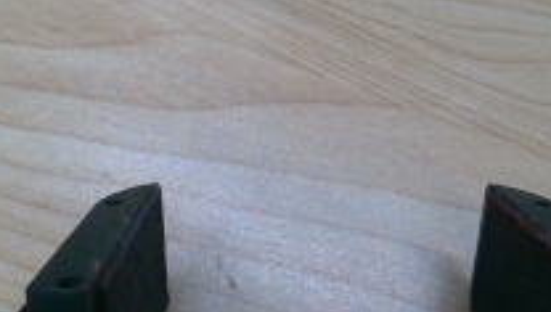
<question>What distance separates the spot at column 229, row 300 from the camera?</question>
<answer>~106 millimeters.</answer>
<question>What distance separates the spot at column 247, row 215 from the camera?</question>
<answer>~117 millimeters.</answer>
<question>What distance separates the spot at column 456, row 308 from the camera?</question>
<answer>~106 millimeters.</answer>
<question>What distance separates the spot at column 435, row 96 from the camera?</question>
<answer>~134 millimeters.</answer>
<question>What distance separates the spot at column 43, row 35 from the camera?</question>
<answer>~145 millimeters.</answer>
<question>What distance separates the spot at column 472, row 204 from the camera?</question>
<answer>~119 millimeters.</answer>
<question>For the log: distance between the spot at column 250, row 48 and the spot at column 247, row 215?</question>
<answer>~46 millimeters.</answer>
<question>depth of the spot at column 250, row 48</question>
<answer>~142 millimeters.</answer>
